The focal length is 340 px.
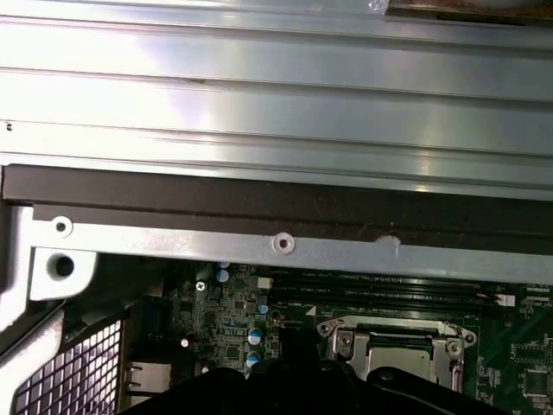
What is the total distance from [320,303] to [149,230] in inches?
6.49

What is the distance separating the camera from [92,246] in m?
0.076

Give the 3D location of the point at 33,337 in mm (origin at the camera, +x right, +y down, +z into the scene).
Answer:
(-66, 34, 91)

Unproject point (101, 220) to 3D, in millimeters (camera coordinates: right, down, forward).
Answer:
(-39, 2, 76)

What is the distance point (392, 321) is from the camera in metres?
0.220

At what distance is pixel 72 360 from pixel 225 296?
0.097 m

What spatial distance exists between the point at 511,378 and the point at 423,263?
0.210m

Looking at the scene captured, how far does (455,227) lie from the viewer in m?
0.074

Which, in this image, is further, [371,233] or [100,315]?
[100,315]

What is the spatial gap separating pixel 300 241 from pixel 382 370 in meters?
0.063

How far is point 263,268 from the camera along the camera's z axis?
0.208 m

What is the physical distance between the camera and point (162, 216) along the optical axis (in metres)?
0.076

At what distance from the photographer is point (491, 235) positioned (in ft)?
0.246

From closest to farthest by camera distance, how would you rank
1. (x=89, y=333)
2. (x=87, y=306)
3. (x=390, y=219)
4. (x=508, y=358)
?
(x=390, y=219) < (x=87, y=306) < (x=89, y=333) < (x=508, y=358)

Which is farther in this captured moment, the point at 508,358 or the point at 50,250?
the point at 508,358

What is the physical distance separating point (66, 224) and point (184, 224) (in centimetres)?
2.7

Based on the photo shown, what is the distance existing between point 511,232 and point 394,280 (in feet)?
0.502

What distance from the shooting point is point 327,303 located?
0.221 m

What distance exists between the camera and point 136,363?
19.2 cm

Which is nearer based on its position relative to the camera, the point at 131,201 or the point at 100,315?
the point at 131,201

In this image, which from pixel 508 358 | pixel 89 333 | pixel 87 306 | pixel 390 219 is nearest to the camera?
pixel 390 219

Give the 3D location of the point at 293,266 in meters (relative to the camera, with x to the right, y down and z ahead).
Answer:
(0.004, 0.012, 0.076)

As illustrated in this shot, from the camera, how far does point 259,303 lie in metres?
0.205
